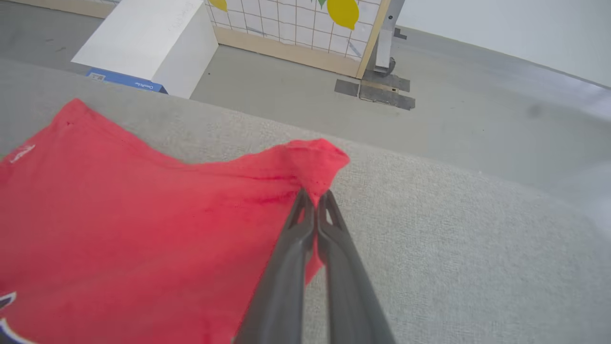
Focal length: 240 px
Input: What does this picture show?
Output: A dark gripper is at a piece of red fabric lying on a grey surface.
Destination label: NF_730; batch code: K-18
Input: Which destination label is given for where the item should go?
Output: NF_730
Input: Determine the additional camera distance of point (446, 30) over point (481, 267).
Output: 51.3 centimeters
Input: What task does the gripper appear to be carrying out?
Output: It seems to be handling a piece of red cloth, perhaps to fold or straighten it.
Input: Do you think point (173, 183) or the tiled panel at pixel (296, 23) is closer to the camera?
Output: point (173, 183)
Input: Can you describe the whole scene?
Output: A red cloth lies on a speckled grey surface, with the dark jaws of a gripper at its raised edge. Beyond the surface is a grey floor with a white box and a white gridded panel decorated with yellow shapes. A plain white surface fills the upper right.
